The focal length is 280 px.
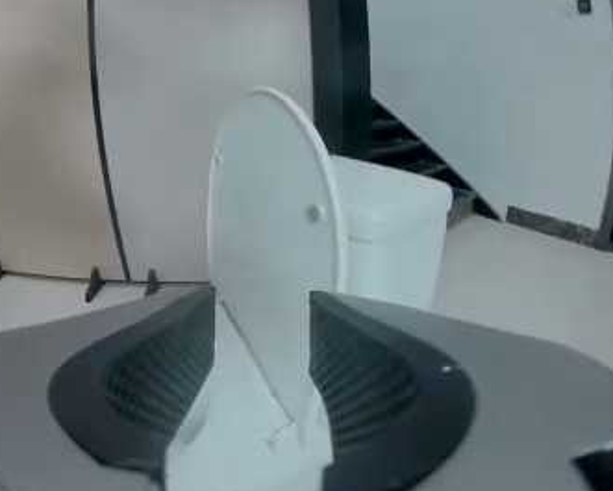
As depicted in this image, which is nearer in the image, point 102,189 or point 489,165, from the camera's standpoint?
point 102,189

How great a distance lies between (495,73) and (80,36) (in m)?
2.324

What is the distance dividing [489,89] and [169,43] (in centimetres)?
193.2

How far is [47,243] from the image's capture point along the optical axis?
3.467ft

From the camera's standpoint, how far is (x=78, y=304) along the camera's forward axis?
1057mm

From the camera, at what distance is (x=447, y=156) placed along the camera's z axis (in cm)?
197.0

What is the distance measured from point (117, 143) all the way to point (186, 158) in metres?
0.299

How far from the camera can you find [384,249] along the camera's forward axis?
23.2cm

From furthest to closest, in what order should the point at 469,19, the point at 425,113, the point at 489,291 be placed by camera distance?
the point at 425,113
the point at 469,19
the point at 489,291

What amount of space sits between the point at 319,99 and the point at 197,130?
481 mm

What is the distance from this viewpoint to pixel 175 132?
920mm

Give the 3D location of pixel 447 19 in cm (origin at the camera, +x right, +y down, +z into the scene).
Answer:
(109.2, -149.4, 148.6)

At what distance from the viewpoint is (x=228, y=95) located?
0.887 meters

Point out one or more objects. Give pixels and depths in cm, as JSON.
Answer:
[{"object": "tank", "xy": [395, 228], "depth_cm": 22.8}]

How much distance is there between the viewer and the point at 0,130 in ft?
2.451

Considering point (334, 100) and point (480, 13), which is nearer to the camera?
point (334, 100)

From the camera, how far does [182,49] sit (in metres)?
0.772

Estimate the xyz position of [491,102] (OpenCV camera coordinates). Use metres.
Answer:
(1.274, -0.843, 1.558)
